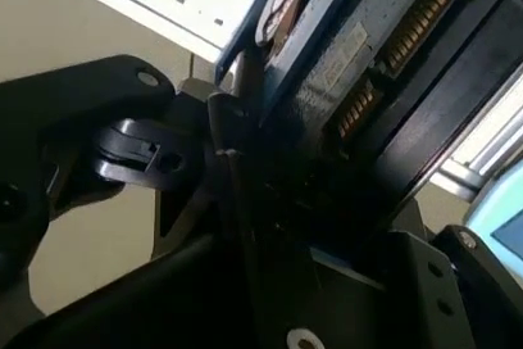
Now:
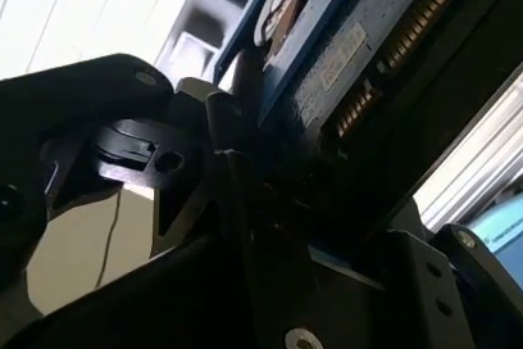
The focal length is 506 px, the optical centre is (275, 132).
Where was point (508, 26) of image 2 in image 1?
moved
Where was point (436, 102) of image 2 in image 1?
moved
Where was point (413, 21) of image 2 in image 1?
on the gripper
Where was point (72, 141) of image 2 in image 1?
on the gripper
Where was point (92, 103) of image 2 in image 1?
on the gripper
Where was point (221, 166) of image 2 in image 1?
on the gripper
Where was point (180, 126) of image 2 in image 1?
on the gripper
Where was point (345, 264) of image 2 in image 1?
on the gripper
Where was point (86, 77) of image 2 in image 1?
on the gripper
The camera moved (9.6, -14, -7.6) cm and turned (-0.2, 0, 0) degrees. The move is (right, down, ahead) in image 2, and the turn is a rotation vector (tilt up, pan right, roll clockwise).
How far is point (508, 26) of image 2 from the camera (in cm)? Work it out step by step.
Match in image 1: it moved, so can't triangulate
Depth by eye ≈ 8.5 cm
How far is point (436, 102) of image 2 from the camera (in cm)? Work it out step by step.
Match in image 1: it moved, so can't triangulate
Depth by eye ≈ 9.2 cm
